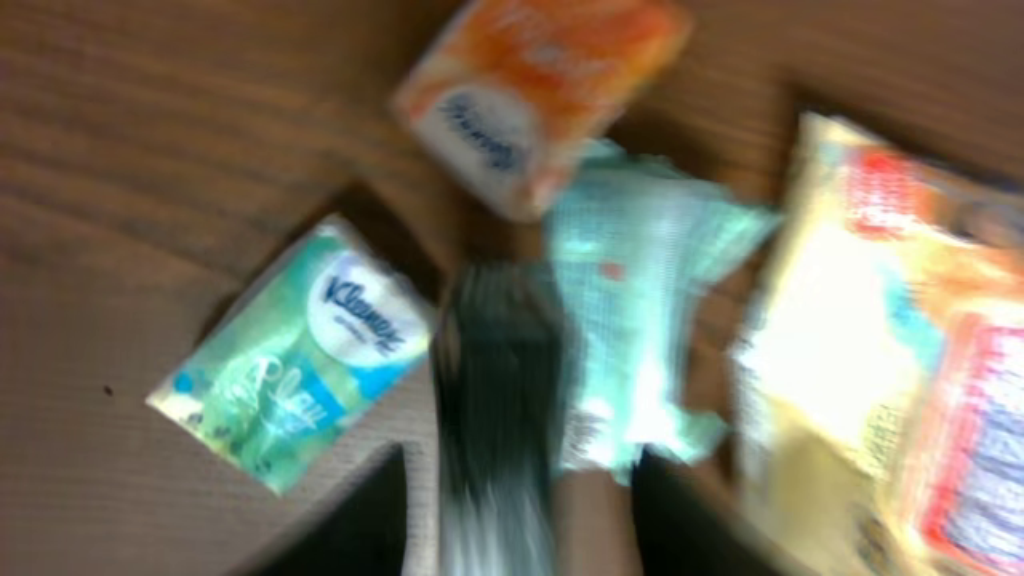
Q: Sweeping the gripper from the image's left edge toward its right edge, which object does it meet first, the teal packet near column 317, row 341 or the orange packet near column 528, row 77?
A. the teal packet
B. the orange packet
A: A
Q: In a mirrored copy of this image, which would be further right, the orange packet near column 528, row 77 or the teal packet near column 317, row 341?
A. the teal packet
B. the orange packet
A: A
